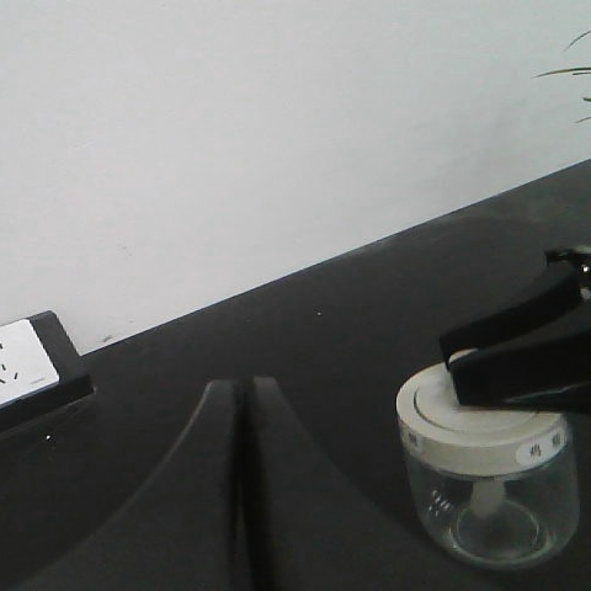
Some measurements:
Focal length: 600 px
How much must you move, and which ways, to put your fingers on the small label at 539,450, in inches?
Shift 5.5 inches to the right, 4.2 inches down and 4.9 inches forward.
